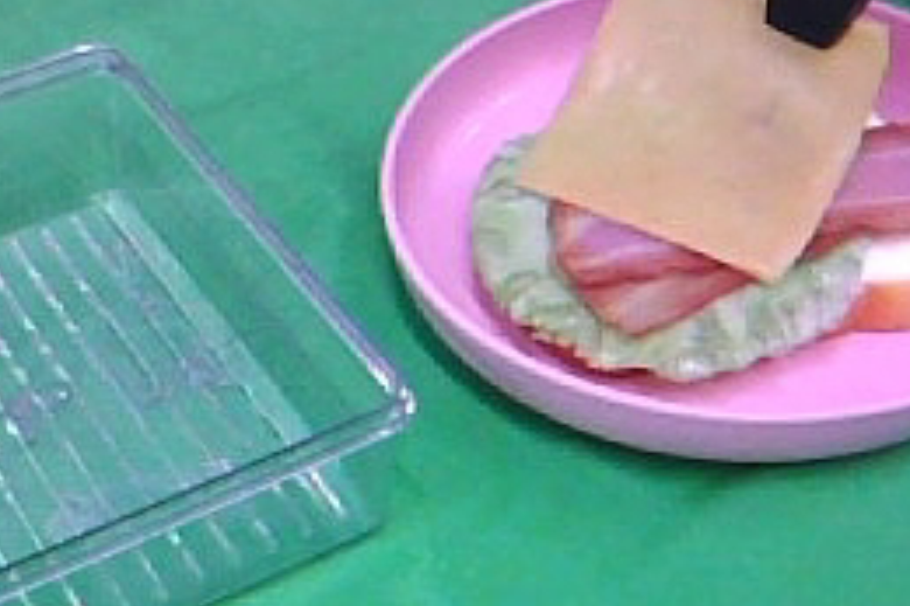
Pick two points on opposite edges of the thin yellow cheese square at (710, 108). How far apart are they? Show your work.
True span ≈ 8.0 cm
Endpoints: (584, 60), (849, 162)
Span in pixels = √((849 − 584)² + (162 − 60)²) = 284 px
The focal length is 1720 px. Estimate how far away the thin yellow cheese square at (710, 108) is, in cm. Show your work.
Depth = focal length × true span ÷ span in pixels = 1720 × 8.0 ÷ 284 = 48.5 cm
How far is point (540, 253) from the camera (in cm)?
50.3
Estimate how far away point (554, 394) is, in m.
0.47
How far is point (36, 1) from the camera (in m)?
0.65
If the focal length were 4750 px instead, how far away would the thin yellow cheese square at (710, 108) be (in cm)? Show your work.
Depth = focal length × true span ÷ span in pixels = 4750 × 8.0 ÷ 284 = 133.8 cm
